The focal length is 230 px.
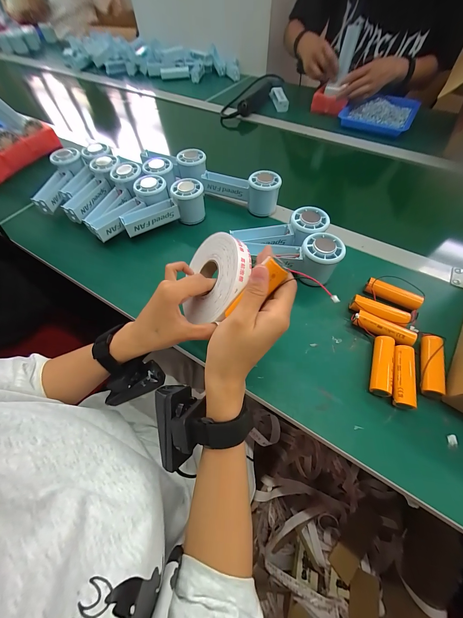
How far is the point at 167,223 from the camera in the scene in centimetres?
42.3

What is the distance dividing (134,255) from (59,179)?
0.821 ft

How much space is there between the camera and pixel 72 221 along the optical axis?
1.431 feet

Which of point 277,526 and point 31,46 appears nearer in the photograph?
point 277,526

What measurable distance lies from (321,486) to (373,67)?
1.141 metres

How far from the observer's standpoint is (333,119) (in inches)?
25.46

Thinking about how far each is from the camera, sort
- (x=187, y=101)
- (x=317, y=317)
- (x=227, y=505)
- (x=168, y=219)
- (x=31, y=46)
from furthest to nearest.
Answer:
1. (x=31, y=46)
2. (x=187, y=101)
3. (x=168, y=219)
4. (x=317, y=317)
5. (x=227, y=505)

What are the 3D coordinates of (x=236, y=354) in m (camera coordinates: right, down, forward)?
(0.004, 0.037, 0.189)

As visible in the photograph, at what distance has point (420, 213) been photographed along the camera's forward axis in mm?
637

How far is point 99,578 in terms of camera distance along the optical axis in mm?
145

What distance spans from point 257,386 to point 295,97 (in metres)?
0.902

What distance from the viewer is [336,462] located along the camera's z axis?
637 millimetres

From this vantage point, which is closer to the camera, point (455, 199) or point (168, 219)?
point (168, 219)

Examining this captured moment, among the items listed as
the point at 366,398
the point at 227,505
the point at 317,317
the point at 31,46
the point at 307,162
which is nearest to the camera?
the point at 227,505

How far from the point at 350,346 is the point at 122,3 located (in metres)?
2.112

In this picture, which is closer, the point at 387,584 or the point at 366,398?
the point at 366,398

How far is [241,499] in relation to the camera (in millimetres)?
204

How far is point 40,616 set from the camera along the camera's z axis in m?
0.116

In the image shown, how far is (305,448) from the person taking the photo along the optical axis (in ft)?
2.069

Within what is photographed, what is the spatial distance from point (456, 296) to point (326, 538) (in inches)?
25.66

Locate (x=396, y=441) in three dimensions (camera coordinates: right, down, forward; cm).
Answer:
(17.9, 14.4, 25.1)

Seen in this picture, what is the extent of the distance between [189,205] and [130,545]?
16.70 inches

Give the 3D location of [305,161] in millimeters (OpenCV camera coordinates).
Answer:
(266, -530, 831)
